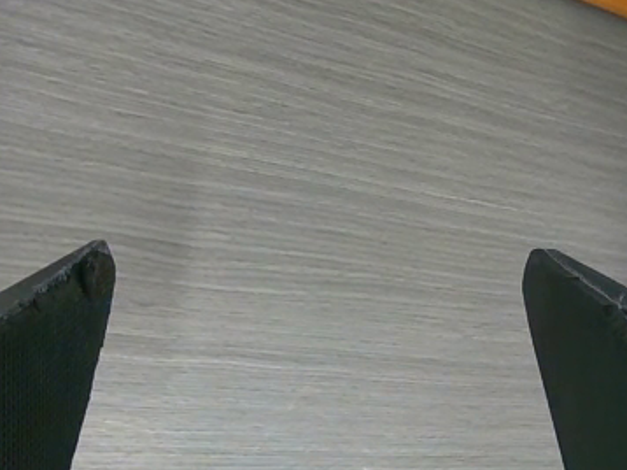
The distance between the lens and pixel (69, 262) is 13.5 cm.
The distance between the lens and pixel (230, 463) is 34.1 cm.
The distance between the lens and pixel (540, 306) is 14.1 cm.
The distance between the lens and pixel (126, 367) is 32.5 cm.
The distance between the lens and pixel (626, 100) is 47.8 cm.
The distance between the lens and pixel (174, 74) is 34.4 cm.
